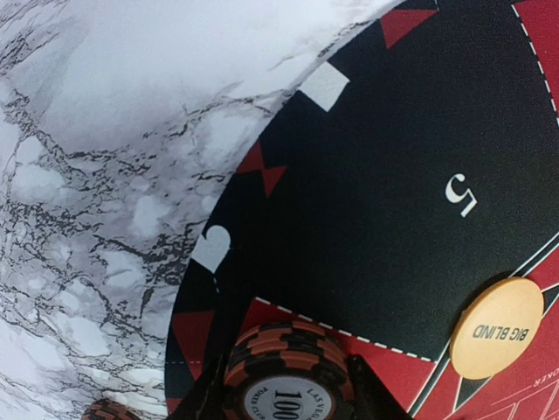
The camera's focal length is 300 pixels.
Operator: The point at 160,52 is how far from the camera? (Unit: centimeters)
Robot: Roughly 8 cm from the viewpoint.
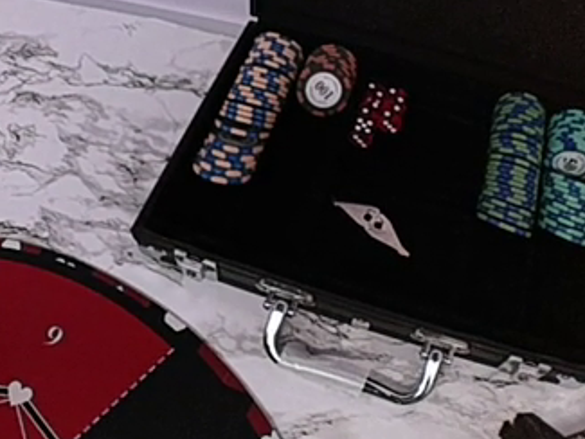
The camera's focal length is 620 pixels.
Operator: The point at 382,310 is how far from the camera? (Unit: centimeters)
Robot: Roughly 35 cm from the viewpoint.
